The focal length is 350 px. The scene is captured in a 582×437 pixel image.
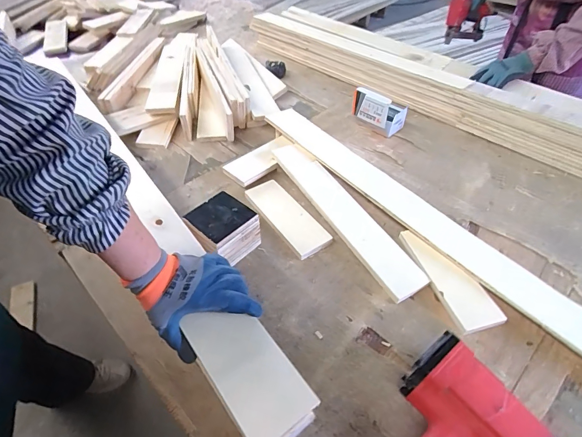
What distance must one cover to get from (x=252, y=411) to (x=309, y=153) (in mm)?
525

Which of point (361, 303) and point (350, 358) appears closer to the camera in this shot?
point (350, 358)

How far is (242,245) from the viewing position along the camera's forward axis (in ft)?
1.915

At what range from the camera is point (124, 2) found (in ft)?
4.827

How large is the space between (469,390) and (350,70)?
35.91 inches

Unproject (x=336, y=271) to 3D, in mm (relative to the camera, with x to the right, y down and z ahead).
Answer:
(76, 90, 587)

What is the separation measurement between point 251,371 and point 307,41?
1.038m

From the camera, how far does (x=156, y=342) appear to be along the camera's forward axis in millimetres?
502

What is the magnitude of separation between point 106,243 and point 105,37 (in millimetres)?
1290

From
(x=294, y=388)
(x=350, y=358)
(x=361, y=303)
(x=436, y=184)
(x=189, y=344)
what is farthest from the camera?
(x=436, y=184)

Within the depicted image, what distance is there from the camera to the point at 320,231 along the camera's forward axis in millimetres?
618

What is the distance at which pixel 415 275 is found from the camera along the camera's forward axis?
0.556 m

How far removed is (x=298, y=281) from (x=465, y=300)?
0.847 feet

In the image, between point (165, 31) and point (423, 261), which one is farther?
point (165, 31)

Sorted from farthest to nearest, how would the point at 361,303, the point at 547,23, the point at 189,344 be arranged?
1. the point at 547,23
2. the point at 361,303
3. the point at 189,344

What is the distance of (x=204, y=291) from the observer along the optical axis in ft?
1.400

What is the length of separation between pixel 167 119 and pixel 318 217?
0.482 m

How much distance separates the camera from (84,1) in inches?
55.14

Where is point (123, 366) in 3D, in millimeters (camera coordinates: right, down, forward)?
(-513, 455, 1070)

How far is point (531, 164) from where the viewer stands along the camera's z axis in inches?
30.63

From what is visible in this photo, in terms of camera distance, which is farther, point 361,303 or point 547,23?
point 547,23

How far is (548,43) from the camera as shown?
86.8 cm

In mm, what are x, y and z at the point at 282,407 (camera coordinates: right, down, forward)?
(-8, 197, 364)
